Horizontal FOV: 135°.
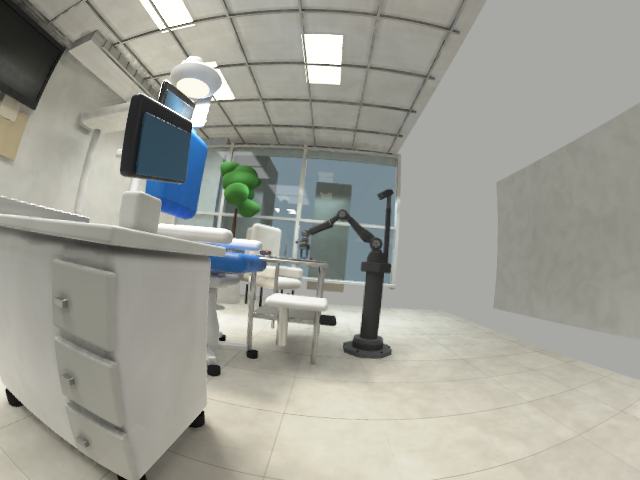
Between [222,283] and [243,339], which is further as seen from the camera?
[243,339]

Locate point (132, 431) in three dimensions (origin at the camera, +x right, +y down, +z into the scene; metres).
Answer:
(-0.501, 0.511, 0.474)

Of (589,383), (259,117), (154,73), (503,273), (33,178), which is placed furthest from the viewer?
(503,273)

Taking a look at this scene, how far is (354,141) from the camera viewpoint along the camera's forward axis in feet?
16.327

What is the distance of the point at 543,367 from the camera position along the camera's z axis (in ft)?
5.347

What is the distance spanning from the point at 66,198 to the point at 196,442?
3715 mm

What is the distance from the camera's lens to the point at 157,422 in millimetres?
599

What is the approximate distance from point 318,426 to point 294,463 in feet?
1.026

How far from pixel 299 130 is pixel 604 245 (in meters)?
5.637

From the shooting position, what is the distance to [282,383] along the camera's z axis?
155.7 centimetres

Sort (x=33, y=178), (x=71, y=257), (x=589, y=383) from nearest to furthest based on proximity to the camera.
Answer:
1. (x=71, y=257)
2. (x=589, y=383)
3. (x=33, y=178)

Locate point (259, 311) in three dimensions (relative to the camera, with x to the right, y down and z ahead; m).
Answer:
(-0.491, 0.580, 2.116)

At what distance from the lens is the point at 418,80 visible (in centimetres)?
289.7

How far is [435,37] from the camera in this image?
210.1 cm

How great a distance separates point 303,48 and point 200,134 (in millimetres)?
3341

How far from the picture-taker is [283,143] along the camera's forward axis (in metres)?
5.342

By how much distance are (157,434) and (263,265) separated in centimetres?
154.2

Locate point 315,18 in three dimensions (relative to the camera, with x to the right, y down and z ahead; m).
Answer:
(-0.045, -2.225, 2.096)

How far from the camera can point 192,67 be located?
71.26 inches

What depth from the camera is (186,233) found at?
150.2 centimetres

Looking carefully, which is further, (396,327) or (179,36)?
(396,327)

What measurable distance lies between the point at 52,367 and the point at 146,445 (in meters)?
0.361

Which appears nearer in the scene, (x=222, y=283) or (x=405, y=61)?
(x=222, y=283)
